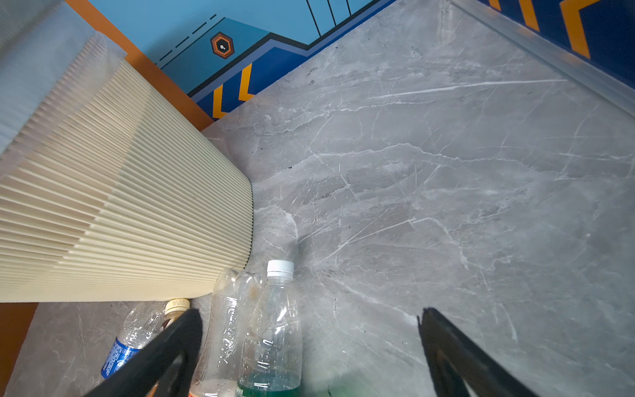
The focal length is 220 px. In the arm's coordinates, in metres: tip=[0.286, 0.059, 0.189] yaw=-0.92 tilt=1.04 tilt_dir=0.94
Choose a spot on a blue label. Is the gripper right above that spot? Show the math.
Blue label: pixel (122, 353)
Going straight down, the gripper lands at: (381, 322)
Offset right in the picture ~ -0.337 m
Offset up in the picture ~ -0.033 m
Picture right, in the arm's axes = (cos(yaw), sin(yaw)) = (cos(-0.92), sin(-0.92)) = (0.606, -0.796)
Picture up, in the arm's axes = (-sin(yaw), cos(yaw)) = (0.796, 0.606)
Move = offset right * picture right + offset up * picture up = -0.337 * (0.606, -0.796) + (-0.033) * (0.796, 0.606) = (-0.230, 0.248) m
Target = tip + move = (0.286, 0.059) + (-0.230, 0.248) = (0.056, 0.307) m
Length of the move = sqrt((-0.230)**2 + 0.248**2) = 0.338 m
Lined up (within 0.02 m)? 0.338 >= 0.02, so no
